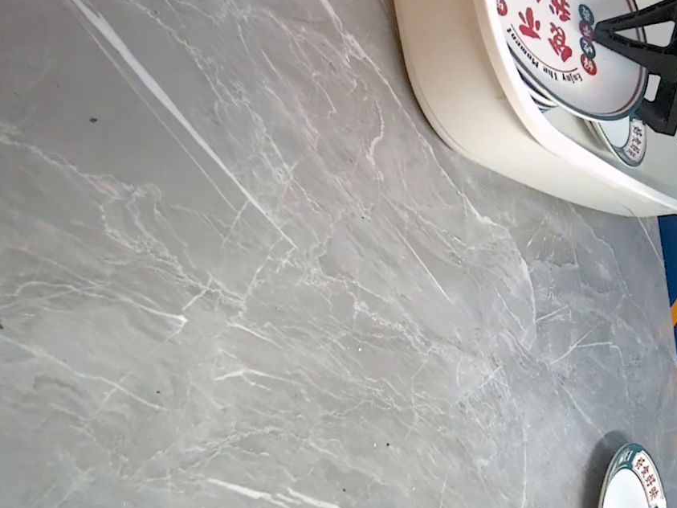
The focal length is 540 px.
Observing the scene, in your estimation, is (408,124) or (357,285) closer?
(357,285)

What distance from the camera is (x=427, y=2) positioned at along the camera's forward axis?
0.342 m

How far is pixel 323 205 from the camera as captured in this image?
317mm

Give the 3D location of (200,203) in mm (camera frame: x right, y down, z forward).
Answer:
(-60, -20, 272)

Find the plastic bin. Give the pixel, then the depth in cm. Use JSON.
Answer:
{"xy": [455, 95], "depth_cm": 34.4}

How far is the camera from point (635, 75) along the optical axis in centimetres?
44.7

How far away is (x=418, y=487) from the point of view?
31.7cm

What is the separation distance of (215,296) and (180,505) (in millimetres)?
86

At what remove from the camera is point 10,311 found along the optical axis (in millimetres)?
219

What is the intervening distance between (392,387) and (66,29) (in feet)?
0.715

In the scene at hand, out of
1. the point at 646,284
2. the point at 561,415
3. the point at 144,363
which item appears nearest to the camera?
the point at 144,363

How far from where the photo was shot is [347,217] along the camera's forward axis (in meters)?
0.327

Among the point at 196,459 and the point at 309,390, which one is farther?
the point at 309,390

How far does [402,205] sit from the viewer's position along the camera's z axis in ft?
1.177

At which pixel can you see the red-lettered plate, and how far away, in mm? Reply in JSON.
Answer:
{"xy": [547, 1], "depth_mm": 454}

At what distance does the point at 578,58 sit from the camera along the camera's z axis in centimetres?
45.3

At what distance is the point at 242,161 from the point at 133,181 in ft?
0.175

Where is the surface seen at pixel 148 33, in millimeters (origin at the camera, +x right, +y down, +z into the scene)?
(-80, -89, 275)

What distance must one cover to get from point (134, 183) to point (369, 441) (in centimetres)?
16.7
